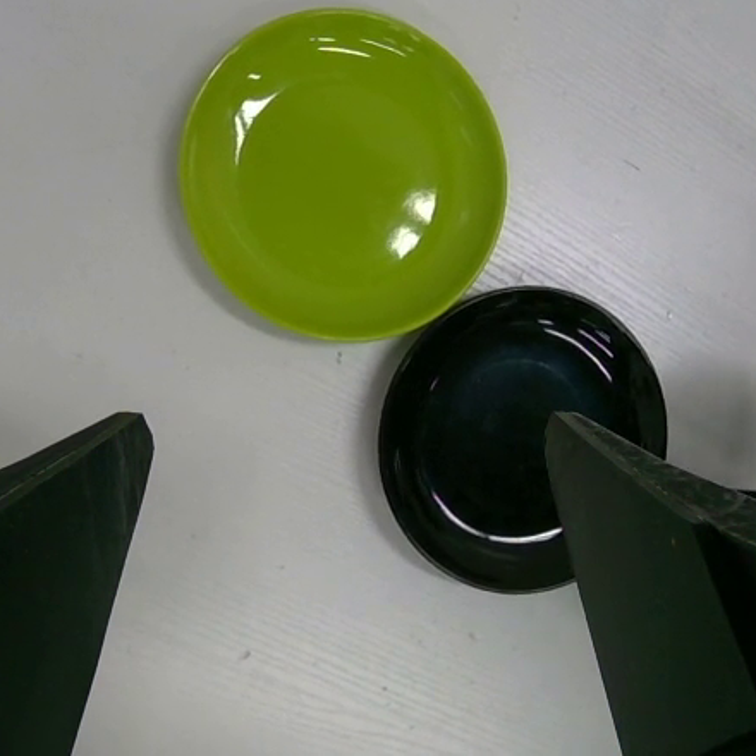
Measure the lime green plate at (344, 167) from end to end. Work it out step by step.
Actual size ≈ 14.8 cm
Endpoints: (207, 84), (481, 267)
Size in pixels = √((481 − 207)² + (267 − 84)²) = 329 px
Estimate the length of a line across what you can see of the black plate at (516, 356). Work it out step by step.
Actual size ≈ 14.7 cm
Endpoints: (423, 552), (606, 312)
Size in pixels = √((606 − 423)² + (552 − 312)²) = 302 px
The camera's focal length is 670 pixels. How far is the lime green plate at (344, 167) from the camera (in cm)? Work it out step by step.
Distance = focal length × actual size ÷ size in pixels = 670 × 14.8 ÷ 329 = 30.1 cm
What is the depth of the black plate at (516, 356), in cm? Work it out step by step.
Distance = focal length × actual size ÷ size in pixels = 670 × 14.7 ÷ 302 = 32.6 cm
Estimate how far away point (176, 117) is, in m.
0.300
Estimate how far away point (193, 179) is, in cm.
29.3
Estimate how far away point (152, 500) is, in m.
0.304
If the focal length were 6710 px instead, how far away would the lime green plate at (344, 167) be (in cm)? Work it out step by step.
Distance = focal length × actual size ÷ size in pixels = 6710 × 14.8 ÷ 329 = 301.8 cm
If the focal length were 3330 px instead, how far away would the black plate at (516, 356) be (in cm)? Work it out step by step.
Distance = focal length × actual size ÷ size in pixels = 3330 × 14.7 ÷ 302 = 162.1 cm
